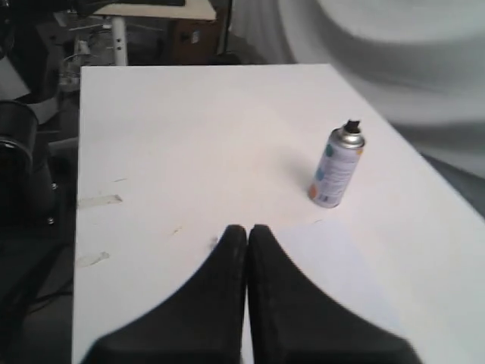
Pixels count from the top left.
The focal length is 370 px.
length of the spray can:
0.159 meters
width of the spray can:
0.053 meters
